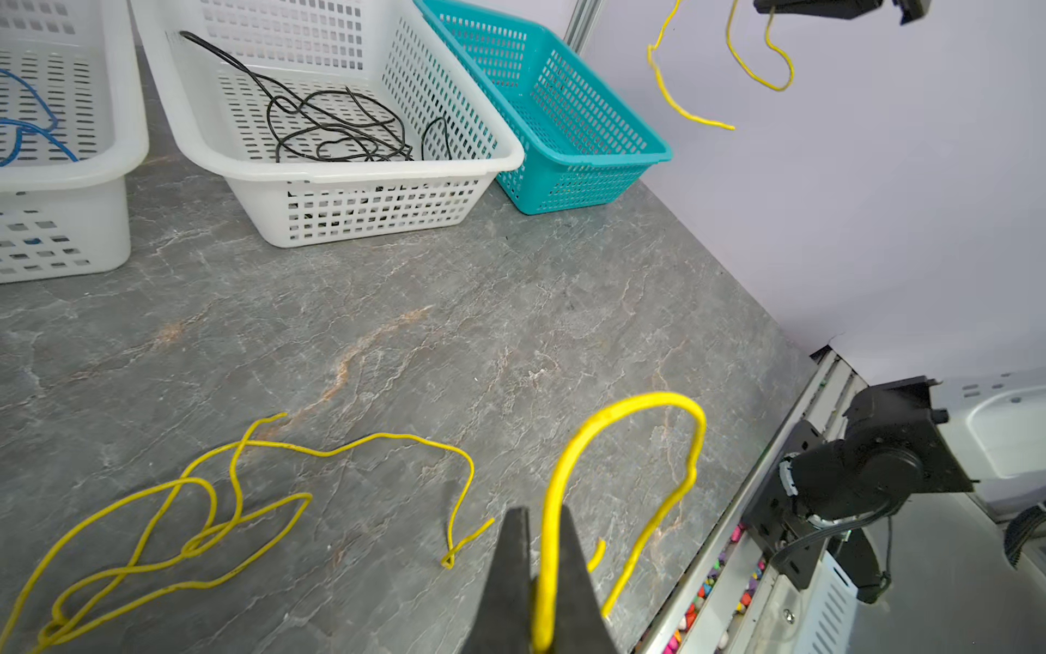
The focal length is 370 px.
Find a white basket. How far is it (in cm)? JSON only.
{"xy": [365, 44], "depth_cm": 49.1}
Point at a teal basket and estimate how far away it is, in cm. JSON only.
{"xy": [531, 64], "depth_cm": 65.6}
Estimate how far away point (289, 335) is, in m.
0.286
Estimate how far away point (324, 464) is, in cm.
24.8
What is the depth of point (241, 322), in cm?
27.9
